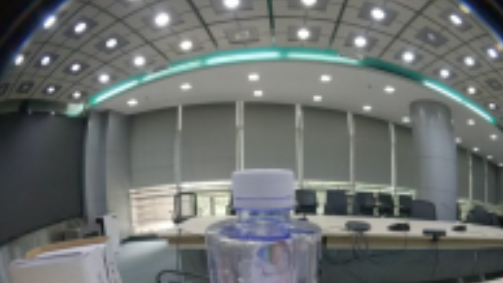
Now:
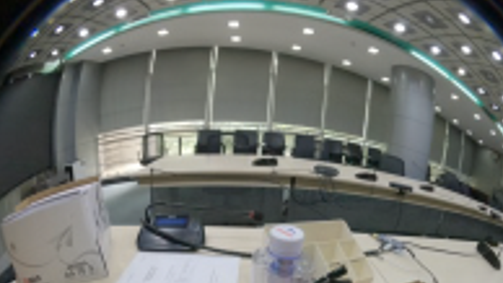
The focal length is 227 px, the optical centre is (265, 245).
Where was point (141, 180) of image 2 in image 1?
[170, 240]
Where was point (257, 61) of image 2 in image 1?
[282, 115]
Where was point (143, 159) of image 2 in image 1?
[177, 218]
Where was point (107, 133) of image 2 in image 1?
[139, 189]
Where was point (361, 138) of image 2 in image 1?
[391, 187]
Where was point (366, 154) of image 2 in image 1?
[398, 203]
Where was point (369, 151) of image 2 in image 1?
[400, 200]
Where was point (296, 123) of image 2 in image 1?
[327, 178]
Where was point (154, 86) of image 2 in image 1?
[183, 144]
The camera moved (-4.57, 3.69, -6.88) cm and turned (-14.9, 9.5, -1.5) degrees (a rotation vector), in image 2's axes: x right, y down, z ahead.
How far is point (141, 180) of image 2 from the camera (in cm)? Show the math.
Match in image 1: (170, 240)
Lens distortion: too large to triangulate
Depth by eye ≈ 159.1 cm
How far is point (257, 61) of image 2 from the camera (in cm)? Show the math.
Match in image 1: (282, 115)
Lens distortion: too large to triangulate
Depth by eye ≈ 375.5 cm
